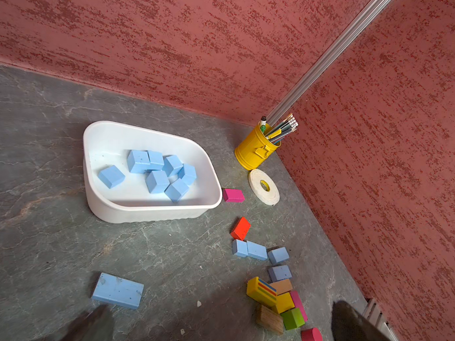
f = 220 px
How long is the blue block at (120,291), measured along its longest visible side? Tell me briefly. 2.3 in.
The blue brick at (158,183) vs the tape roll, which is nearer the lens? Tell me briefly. The blue brick is closer to the camera.
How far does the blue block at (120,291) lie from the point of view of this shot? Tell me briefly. 11.8 in.
